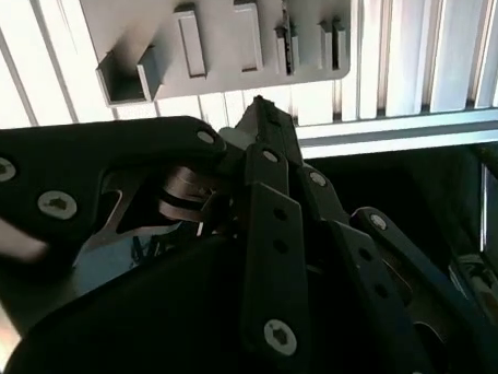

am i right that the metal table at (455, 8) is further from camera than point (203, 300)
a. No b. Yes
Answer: b
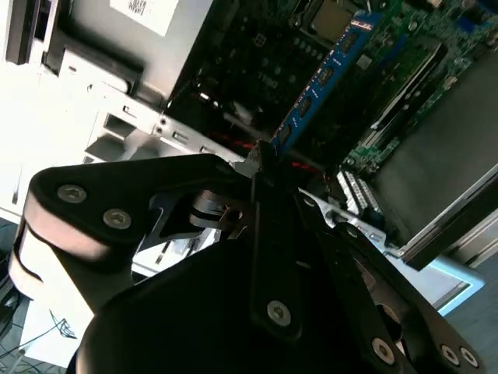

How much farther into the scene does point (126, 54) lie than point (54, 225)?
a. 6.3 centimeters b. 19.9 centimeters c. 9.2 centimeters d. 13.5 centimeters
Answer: d
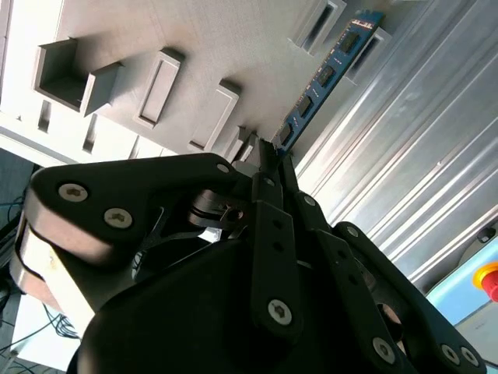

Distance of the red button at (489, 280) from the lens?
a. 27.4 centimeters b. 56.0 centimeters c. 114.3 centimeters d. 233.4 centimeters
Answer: a
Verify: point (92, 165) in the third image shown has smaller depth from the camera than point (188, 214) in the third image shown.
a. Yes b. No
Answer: a
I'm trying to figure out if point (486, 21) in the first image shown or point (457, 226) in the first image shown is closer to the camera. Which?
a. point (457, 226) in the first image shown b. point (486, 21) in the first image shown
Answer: b
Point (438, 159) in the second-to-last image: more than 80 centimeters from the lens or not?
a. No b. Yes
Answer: a
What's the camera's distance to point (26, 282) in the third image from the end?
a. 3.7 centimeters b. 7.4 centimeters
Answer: b
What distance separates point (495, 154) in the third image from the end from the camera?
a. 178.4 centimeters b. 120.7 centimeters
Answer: b
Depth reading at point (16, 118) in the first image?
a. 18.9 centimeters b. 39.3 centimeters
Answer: b
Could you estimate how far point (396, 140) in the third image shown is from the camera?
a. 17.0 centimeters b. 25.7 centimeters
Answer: b
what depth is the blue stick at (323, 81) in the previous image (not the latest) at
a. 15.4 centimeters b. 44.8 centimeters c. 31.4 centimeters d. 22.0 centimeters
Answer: a
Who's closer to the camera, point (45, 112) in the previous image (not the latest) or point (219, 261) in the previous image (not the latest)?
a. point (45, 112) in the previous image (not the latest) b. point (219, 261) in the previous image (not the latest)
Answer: b
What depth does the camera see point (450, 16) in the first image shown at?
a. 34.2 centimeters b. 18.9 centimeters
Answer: a
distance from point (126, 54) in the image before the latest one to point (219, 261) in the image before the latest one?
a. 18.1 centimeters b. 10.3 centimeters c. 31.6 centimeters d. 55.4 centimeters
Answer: a
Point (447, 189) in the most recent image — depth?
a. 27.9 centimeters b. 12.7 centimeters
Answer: a
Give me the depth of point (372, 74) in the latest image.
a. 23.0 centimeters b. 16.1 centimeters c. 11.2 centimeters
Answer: a
